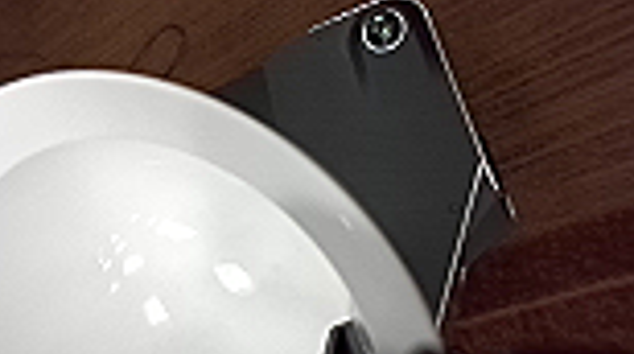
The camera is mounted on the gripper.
* **farther from viewpoint the white bowl seen at <170, 240> vs pixel <599, 162>:** Pixel <599, 162>
* **d_depth(pixel <142, 59>, pixel <158, 343>):** 761 mm
* **farther-by pixel <430, 187> vs pixel <55, 253>:** 241 mm
